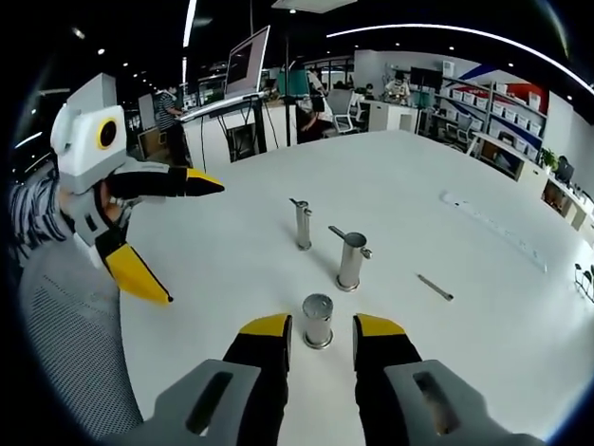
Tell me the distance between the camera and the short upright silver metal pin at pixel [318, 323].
0.118 m
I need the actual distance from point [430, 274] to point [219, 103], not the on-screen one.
0.599 m
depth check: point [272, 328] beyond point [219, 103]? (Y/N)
N
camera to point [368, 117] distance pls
3.066 m
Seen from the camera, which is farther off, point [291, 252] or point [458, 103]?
point [458, 103]
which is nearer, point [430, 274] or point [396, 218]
point [430, 274]
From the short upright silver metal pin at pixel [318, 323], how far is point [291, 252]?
0.130 m
